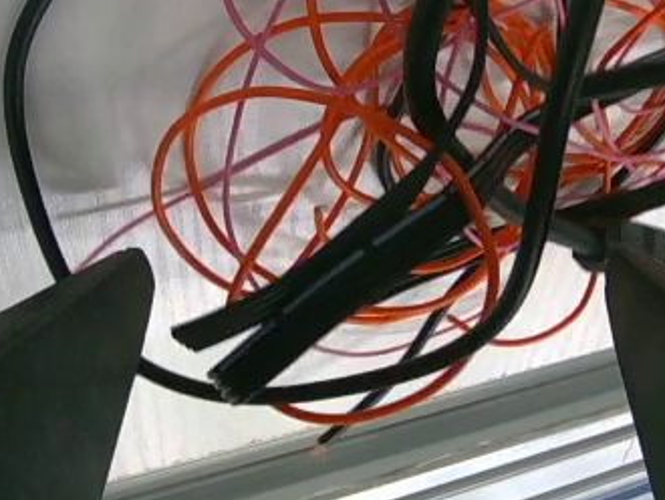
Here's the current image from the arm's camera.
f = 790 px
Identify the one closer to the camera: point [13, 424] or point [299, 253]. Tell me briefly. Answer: Point [13, 424], I think.
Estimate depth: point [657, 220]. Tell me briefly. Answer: 22.6 cm, roughly.
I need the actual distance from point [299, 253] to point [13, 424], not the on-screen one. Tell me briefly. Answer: About 9.3 cm, straight-line.
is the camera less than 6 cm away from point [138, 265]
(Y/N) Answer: N
